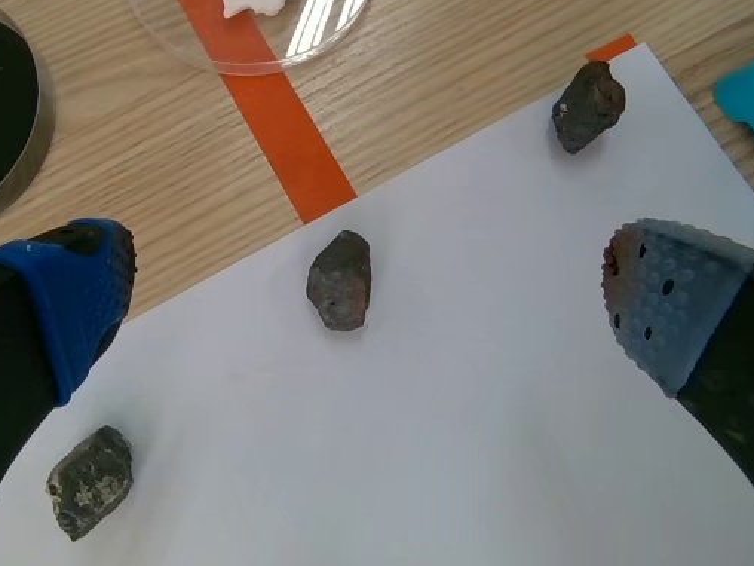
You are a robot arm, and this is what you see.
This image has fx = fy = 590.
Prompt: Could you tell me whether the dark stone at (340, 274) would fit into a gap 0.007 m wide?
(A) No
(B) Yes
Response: A

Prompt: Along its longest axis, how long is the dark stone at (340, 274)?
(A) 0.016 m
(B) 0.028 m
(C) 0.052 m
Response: B

